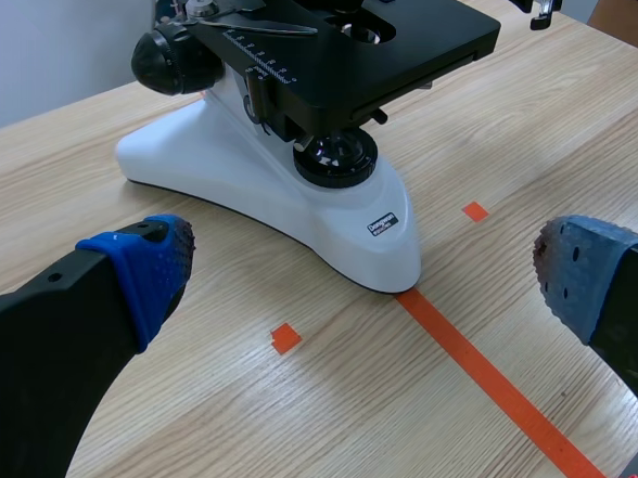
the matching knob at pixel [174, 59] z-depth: 296 millimetres.
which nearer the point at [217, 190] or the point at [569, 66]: The point at [217, 190].
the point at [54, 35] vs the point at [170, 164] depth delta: 757 millimetres.
